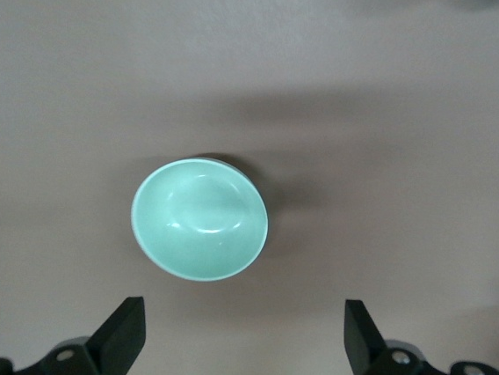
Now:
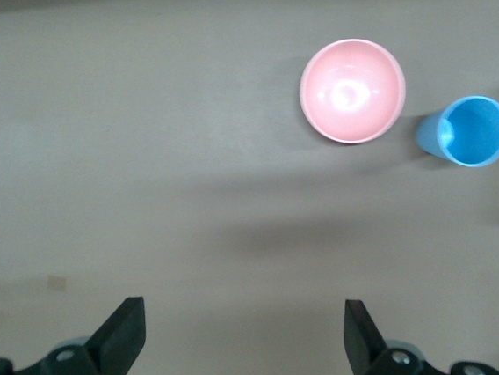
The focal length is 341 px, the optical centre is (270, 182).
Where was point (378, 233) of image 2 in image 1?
[373, 115]
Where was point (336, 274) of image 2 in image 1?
[309, 173]
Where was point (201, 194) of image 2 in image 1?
[103, 46]
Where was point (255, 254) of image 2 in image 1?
[191, 142]
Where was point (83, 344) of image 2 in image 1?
on the gripper
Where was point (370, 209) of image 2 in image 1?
[364, 76]
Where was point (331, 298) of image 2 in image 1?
[300, 206]
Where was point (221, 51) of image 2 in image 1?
out of view
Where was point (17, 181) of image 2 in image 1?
out of view
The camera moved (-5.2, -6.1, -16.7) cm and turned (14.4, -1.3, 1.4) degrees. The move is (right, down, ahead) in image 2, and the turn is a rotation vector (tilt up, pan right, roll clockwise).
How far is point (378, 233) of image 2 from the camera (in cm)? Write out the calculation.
Same point in image 1: (373, 115)
Lens distortion: small
Corrected for the turn = (373, 115) rotated by (-14.4, 1.3, -1.4) degrees = (379, 199)
Disparity in y = 199 - 233 = -34 px
Pixels from centre = 199 - 182 = 17 px
Depth = (focal length * move down - pixels from centre * move ahead) / disparity = (341 * (-6.1) - 17 * (-16.7)) / (-34) = (-2080.1 - (-283.9)) / (-34) = -1796.2 / (-34) = 52.8 cm
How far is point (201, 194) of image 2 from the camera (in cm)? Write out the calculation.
Same point in image 1: (103, 46)
Lens distortion: small
Corrected for the turn = (103, 46) rotated by (-14.4, 1.3, -1.4) degrees = (120, 143)
Disparity in x = 120 - 201 = -81 px
Pixels from centre = 120 - 270 = -150 px
Depth = (focal length * move right - pixels from centre * move ahead) / disparity = (341 * (-5.2) - (-150) * (-16.7)) / (-81) = (-1773.2 - 2505) / (-81) = -4278.2 / (-81) = 52.8 cm
